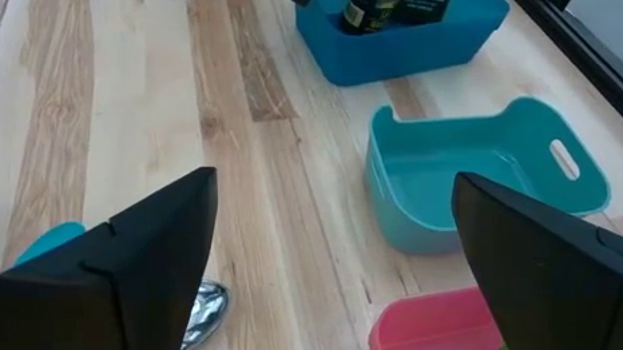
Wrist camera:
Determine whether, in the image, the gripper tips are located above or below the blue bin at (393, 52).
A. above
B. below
B.
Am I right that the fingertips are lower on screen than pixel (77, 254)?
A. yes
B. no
B.
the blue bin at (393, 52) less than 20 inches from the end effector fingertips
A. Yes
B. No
A.
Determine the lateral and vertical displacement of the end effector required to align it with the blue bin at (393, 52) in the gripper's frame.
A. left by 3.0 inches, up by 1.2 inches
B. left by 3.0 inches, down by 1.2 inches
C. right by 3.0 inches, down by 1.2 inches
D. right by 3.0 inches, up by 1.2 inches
C.
